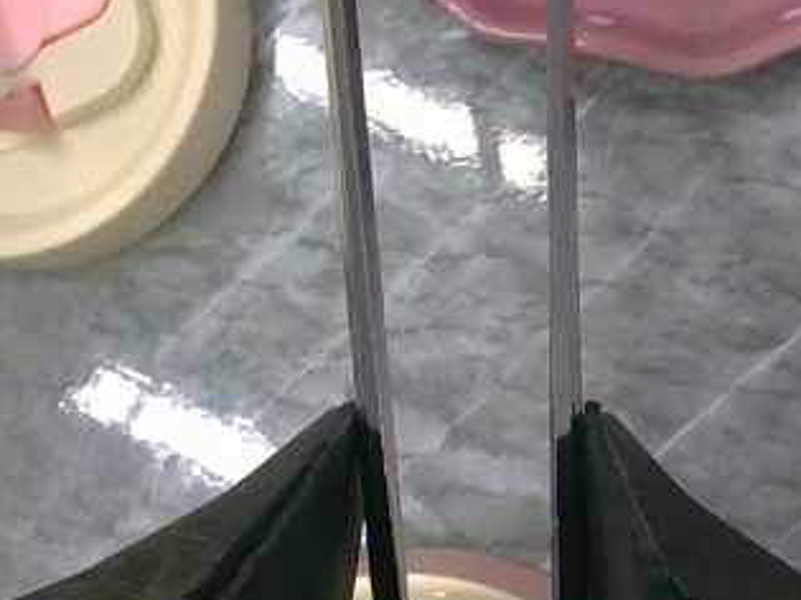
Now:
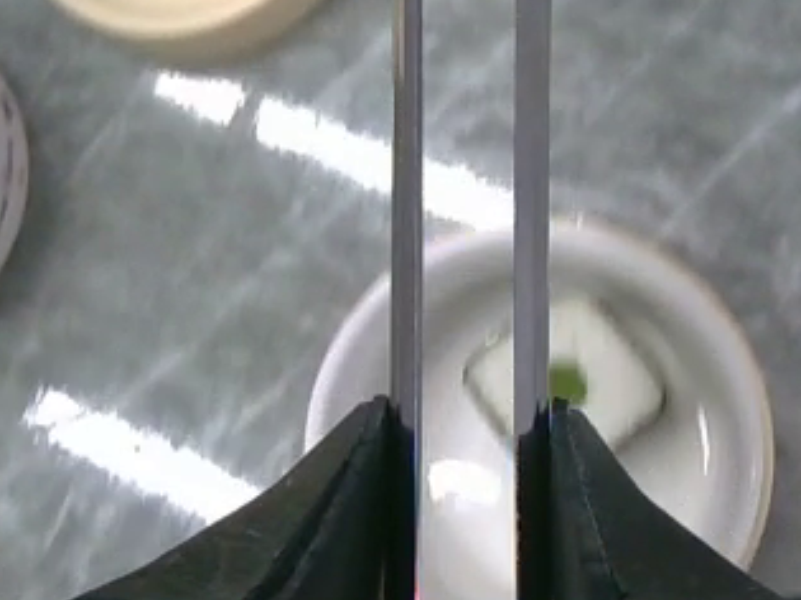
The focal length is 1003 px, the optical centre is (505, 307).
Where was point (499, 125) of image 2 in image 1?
[404, 375]
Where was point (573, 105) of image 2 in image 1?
[491, 354]
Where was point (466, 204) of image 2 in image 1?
hidden
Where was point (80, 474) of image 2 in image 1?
out of view
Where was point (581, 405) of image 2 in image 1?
out of view
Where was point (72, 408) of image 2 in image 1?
out of view
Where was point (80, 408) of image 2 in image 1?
out of view
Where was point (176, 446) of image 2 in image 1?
out of view
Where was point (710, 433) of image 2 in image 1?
out of view
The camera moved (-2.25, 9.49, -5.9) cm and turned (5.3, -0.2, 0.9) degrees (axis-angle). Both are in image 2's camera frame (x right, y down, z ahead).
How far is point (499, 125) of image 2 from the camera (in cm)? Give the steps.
In image 1: (404, 375)
Lens distortion: small
Corrected for the turn = (404, 375) rotated by (-5.3, 0.2, -0.9) degrees = (408, 471)
Shift in y = 471 - 125 = 346 px
Pixels from centre = 471 - 307 = 164 px
Depth = (focal length * move down - pixels from centre * move ahead) / shift = (1003 * 9.49 - 164 * (-5.9)) / 346 = (9518.47 - (-967.6)) / 346 = 10486.07 / 346 = 30.3 cm
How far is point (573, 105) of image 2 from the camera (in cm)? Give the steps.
In image 1: (491, 354)
Lens distortion: small
Corrected for the turn = (491, 354) rotated by (-5.3, 0.2, -0.9) degrees = (496, 448)
Shift in y = 448 - 105 = 343 px
Pixels from centre = 448 - 307 = 141 px
Depth = (focal length * move down - pixels from centre * move ahead) / shift = (1003 * 9.49 - 141 * (-5.9)) / 343 = (9518.47 - (-831.9)) / 343 = 10350.37 / 343 = 30.2 cm
